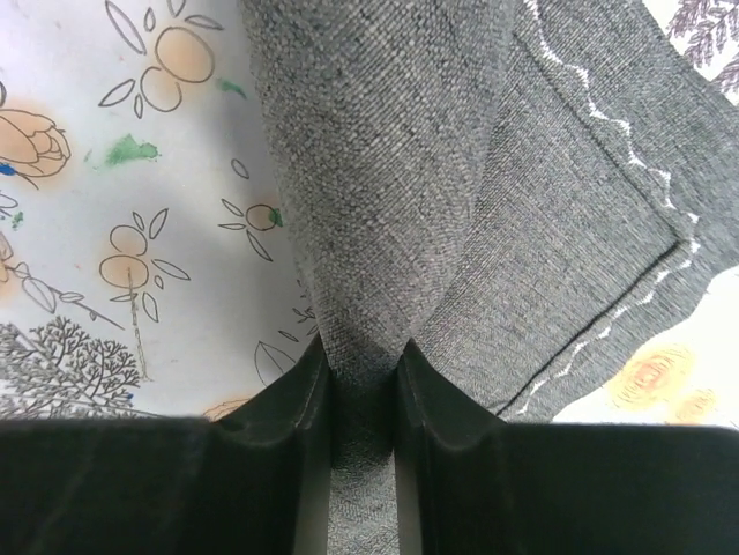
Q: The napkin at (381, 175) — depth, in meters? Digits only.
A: 0.084
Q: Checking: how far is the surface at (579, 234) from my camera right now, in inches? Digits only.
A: 5.9
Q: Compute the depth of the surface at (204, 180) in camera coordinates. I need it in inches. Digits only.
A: 4.7
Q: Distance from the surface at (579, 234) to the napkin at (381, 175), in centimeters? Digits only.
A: 9.4
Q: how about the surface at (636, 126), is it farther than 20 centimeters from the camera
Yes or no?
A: no
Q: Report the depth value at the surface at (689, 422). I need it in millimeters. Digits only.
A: 222
